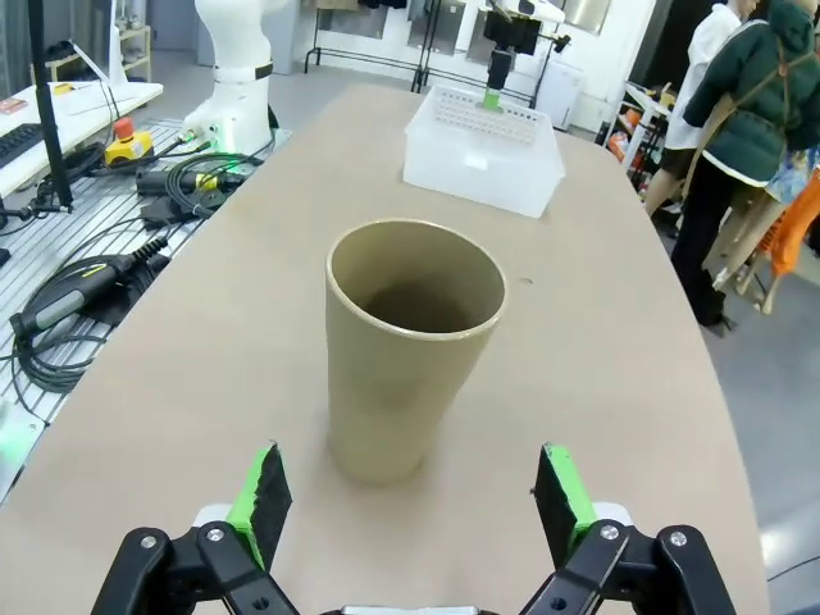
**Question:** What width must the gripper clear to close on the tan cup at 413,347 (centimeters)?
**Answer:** ~7 cm

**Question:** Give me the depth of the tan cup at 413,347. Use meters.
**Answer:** ~0.19 m

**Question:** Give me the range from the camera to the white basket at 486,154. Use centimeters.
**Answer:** ~55 cm

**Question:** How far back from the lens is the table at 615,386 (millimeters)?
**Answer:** ~404 mm

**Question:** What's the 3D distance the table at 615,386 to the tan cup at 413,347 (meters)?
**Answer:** ~0.29 m

